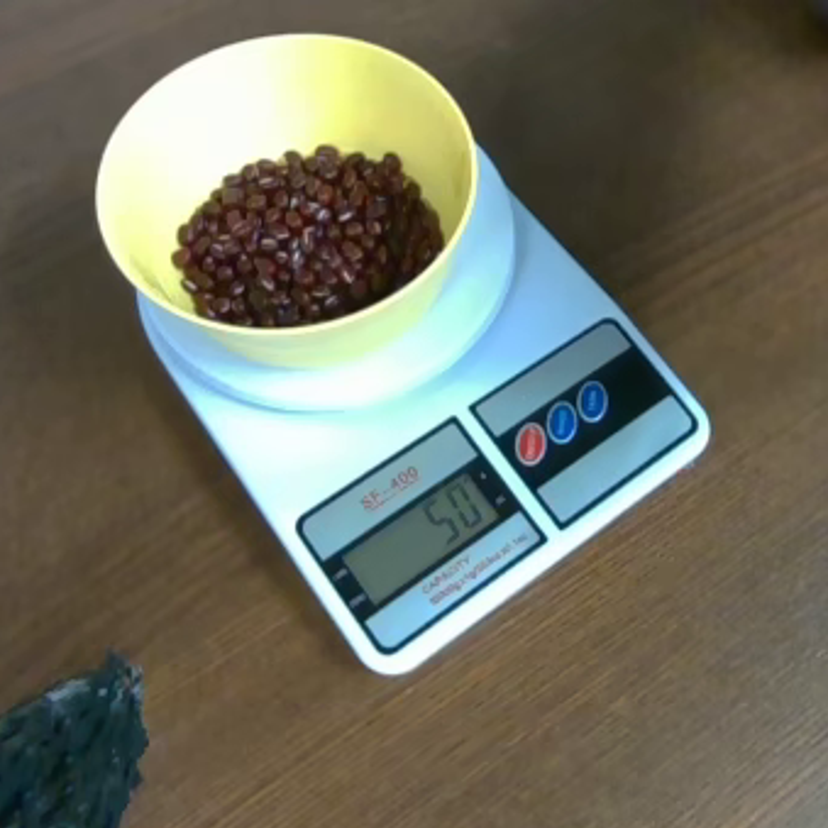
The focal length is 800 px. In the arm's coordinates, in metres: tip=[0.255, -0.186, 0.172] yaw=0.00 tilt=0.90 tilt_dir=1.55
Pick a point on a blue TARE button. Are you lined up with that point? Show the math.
Blue TARE button: at (594, 394)
Spot straight below the gripper: (505, 784)
Offset right in the image ≈ 0.032 m
Offset up in the image ≈ 0.134 m
Image right, in the arm's axes = (cos(yaw), sin(yaw)) = (cos(0.00), sin(0.00)) = (1.000, 0.000)
Image up, in the arm's axes = (-sin(yaw), cos(yaw)) = (0.000, 1.000)
Move = offset right × image right + offset up × image up = 0.032 × (1.000, 0.000) + 0.134 × (0.000, 1.000) = (0.032, 0.134) m
Goal = tip + move = (0.255, -0.186) + (0.032, 0.134) = (0.287, -0.052) m
Distance to move = √(0.032² + 0.134²) = 0.138 m
Lined up (within 0.02 m)? 0.138 ≥ 0.02, so no
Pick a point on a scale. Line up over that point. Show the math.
Scale: at (440, 460)
Spot straight below the gripper: (505, 784)
Offset right in the image ≈ -0.024 m
Offset up in the image ≈ 0.105 m
Image right, in the arm's axes = (cos(yaw), sin(yaw)) = (cos(0.00), sin(0.00)) = (1.000, 0.000)
Image up, in the arm's axes = (-sin(yaw), cos(yaw)) = (0.000, 1.000)
Move = offset right × image right + offset up × image up = -0.024 × (1.000, 0.000) + 0.105 × (0.000, 1.000) = (-0.024, 0.105) m
Goal = tip + move = (0.255, -0.186) + (-0.024, 0.105) = (0.231, -0.081) m
Distance to move = √((-0.024)² + 0.105²) = 0.108 m
Lined up already (within 0.02 m)? 0.108 ≥ 0.02, so no
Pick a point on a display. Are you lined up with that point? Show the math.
Display: at (435, 526)
Spot straight below the gripper: (505, 784)
Offset right in the image ≈ -0.025 m
Offset up in the image ≈ 0.082 m
Image right, in the arm's axes = (cos(yaw), sin(yaw)) = (cos(0.00), sin(0.00)) = (1.000, 0.000)
Image up, in the arm's axes = (-sin(yaw), cos(yaw)) = (0.000, 1.000)
Move = offset right × image right + offset up × image up = -0.025 × (1.000, 0.000) + 0.082 × (0.000, 1.000) = (-0.025, 0.082) m
Goal = tip + move = (0.255, -0.186) + (-0.025, 0.082) = (0.230, -0.104) m
Distance to move = √((-0.025)² + 0.082²) = 0.086 m
Lined up (within 0.02 m)? 0.086 ≥ 0.02, so no
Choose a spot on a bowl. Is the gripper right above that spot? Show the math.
Bowl: at (272, 96)
Spot straight below the gripper: (505, 784)
Offset right in the image ≈ -0.088 m
Offset up in the image ≈ 0.224 m
Image right, in the arm's axes = (cos(yaw), sin(yaw)) = (cos(0.00), sin(0.00)) = (1.000, 0.000)
Image up, in the arm's axes = (-sin(yaw), cos(yaw)) = (0.000, 1.000)
Move = offset right × image right + offset up × image up = -0.088 × (1.000, 0.000) + 0.224 × (0.000, 1.000) = (-0.088, 0.224) m
Goal = tip + move = (0.255, -0.186) + (-0.088, 0.224) = (0.167, 0.038) m
Distance to move = √((-0.088)² + 0.224²) = 0.241 m
Lined up (within 0.02 m)? 0.241 ≥ 0.02, so no
